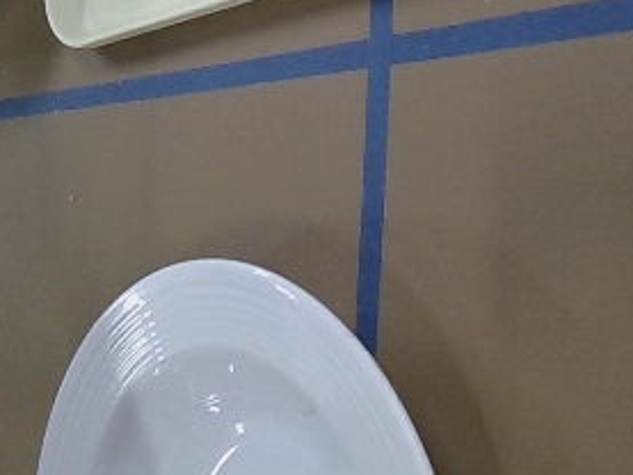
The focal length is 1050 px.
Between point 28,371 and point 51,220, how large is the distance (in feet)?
0.243

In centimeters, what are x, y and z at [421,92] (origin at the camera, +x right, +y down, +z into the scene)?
(3.3, -4.6, 33.3)

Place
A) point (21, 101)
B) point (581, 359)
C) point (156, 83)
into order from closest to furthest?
point (581, 359) < point (156, 83) < point (21, 101)

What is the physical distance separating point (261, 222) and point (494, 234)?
4.17 inches

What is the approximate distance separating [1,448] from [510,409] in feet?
1.019

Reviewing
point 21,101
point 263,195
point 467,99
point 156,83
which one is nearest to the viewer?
point 467,99

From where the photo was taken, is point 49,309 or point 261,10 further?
point 49,309

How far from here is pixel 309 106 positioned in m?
0.371

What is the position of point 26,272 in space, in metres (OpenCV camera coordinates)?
(-0.141, 0.017, 0.514)

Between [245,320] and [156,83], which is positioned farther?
[156,83]

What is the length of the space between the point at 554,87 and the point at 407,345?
92 mm

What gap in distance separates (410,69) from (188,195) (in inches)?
4.80

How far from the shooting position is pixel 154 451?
0.395 meters

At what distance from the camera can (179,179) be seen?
0.425 metres

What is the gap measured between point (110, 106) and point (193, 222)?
3.27 inches

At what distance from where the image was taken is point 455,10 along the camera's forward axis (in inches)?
12.78

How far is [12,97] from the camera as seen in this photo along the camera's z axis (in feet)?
1.748

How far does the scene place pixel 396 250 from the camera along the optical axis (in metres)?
0.338

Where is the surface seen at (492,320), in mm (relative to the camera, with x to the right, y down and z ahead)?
(51, 24, 308)

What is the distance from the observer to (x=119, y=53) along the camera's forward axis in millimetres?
462

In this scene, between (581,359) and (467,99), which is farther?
(467,99)

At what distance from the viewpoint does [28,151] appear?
518 millimetres

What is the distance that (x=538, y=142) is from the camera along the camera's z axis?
0.983 feet
